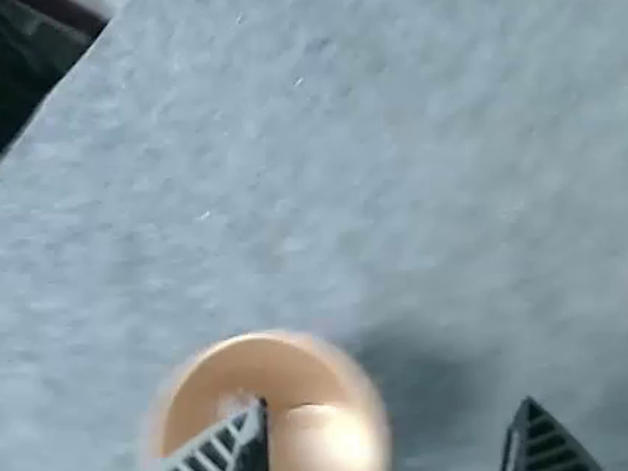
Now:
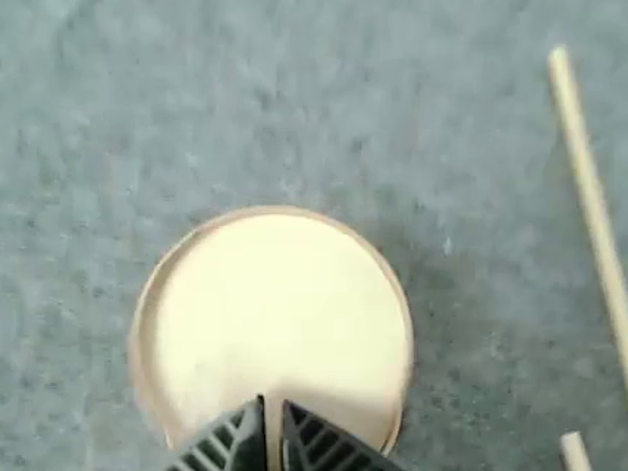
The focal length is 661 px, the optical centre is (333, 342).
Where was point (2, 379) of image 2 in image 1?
[518, 229]
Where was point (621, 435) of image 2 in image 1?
out of view
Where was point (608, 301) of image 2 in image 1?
out of view
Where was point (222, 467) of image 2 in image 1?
on the gripper
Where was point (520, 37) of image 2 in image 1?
out of view
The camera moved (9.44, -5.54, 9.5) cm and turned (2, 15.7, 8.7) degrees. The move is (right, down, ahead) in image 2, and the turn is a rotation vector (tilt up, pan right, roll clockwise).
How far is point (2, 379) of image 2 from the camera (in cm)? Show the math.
Match in image 1: (518, 229)
Lens distortion: small
With the camera's turn undone = (518, 229) rotated by (-2, -15.7, -8.7) degrees = (316, 244)
Disparity in x = 316 - 2 = 314 px
Pixels from centre = 316 - 333 = -17 px
Depth = (focal length × move right - pixels from centre × move ahead) / disparity = (661 × 9.44 - (-17) × 9.5) / 314 = (6239.84 - (-161.5)) / 314 = 6401.34 / 314 = 20.4 cm
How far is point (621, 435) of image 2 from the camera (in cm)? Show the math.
Match in image 1: out of view, so can't triangulate
Depth ≈ 21.2 cm
